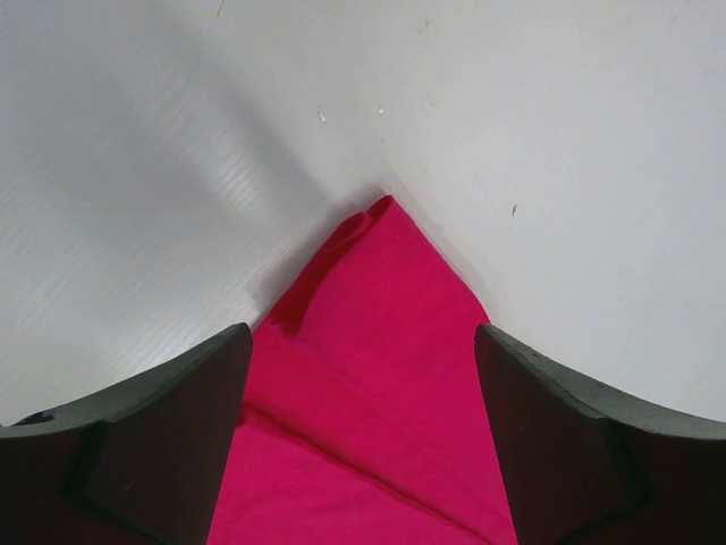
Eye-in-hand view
Tell me which of the point at (459, 137) and the point at (31, 68) is more distant from the lens. point at (459, 137)
70 centimeters — is the point at (457, 451) closer than that to the camera? Yes.
Depth reading at the point at (183, 469) in cm? 9.7
From this vantage point, how far off is the point at (429, 67) in cm? 21.4
At what distance from the camera does the point at (296, 164) appear in cm? 20.4
Calculate the distance from the point at (31, 68) to the point at (457, 451). Answer in cm. 29.7
Could you estimate how far the point at (342, 527) is from the camera in cm? 27.5
I need the actual distance from the point at (296, 164) to the point at (459, 137), not the on-screen one. Answer in cm. 8.9
